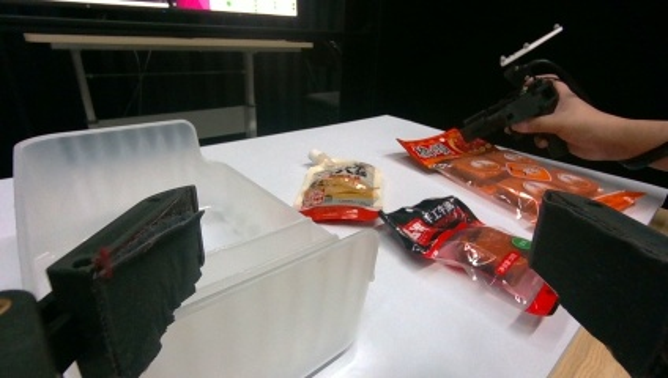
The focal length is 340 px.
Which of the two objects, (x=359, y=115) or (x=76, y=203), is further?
(x=359, y=115)

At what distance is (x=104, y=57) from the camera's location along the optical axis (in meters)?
1.57

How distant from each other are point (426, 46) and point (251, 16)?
87.5cm

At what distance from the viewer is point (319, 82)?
2.66 meters

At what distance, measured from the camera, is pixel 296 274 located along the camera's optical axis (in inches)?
5.41

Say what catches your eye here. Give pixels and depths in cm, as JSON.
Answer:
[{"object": "dark red pouch", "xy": [463, 240], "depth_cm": 28.6}]

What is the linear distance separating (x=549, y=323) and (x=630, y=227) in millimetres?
203

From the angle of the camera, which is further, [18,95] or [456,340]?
[18,95]

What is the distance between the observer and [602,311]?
0.07m

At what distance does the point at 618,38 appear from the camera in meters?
0.93

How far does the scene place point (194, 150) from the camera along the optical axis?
31.9 cm

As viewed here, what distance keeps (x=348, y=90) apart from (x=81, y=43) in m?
1.05

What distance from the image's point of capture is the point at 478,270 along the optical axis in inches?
10.37

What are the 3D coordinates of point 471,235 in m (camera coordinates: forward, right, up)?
(0.291, 0.117, -0.039)

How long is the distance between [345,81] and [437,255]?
148.1cm

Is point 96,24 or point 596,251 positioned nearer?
point 596,251

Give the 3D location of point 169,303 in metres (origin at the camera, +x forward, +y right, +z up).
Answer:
(0.074, -0.036, -0.025)

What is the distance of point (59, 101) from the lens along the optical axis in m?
1.57
